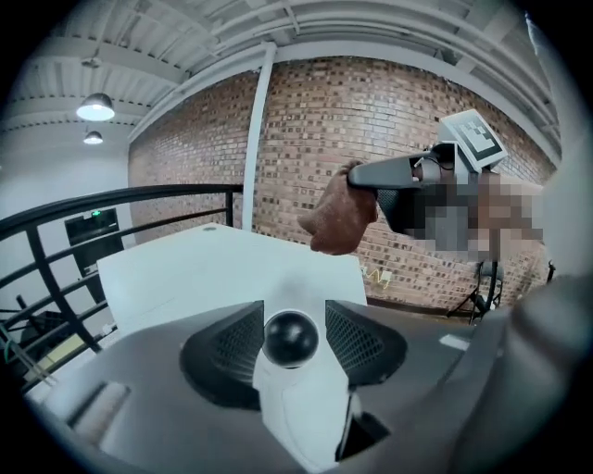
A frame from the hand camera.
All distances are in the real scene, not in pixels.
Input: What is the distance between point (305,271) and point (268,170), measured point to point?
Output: 1132 mm
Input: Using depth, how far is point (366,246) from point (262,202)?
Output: 1054 mm
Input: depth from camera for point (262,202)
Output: 1348 mm
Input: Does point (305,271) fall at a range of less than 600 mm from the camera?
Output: yes
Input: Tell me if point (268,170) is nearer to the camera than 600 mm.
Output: no
